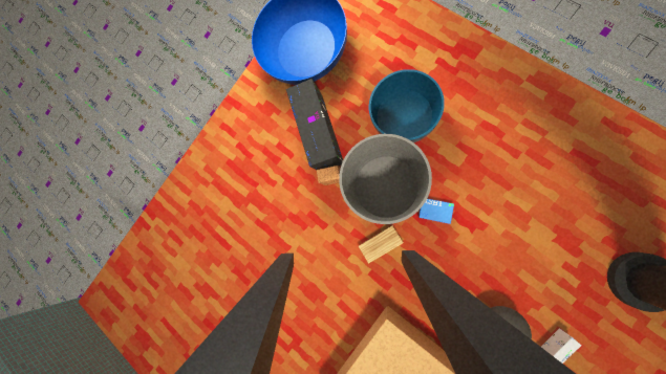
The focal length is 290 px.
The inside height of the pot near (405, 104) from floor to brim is 62 mm.
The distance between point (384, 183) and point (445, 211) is 121 mm.
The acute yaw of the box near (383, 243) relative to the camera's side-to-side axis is 32 deg.
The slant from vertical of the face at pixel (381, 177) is 90 deg.
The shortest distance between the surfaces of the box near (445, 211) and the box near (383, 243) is 49 mm.
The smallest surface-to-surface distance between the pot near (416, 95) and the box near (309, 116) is 77 mm.
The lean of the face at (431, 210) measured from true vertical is 90 deg.
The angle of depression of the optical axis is 78 deg.
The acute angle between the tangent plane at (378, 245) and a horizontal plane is 0 deg.
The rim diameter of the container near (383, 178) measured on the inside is 124 mm.
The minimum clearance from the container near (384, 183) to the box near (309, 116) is 30 mm.
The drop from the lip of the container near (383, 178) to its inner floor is 147 mm.
